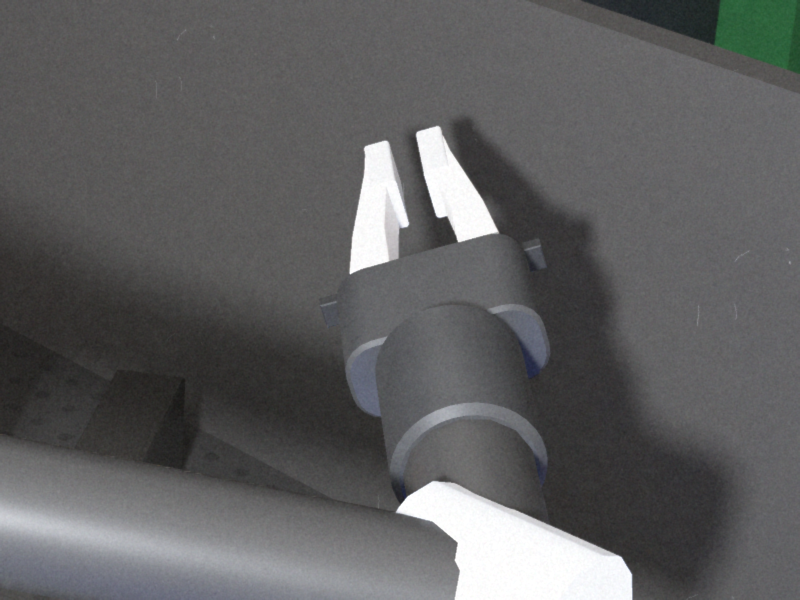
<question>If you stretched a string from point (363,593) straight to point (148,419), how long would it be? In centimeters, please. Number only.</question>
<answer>45.9</answer>
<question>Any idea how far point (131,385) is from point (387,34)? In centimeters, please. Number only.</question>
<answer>22.7</answer>
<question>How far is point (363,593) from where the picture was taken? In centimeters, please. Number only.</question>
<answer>70.5</answer>
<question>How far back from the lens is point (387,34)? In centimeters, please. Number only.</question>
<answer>108.8</answer>
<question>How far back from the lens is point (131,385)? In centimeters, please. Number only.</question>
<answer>118.0</answer>
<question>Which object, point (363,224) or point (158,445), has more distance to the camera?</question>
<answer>point (158,445)</answer>
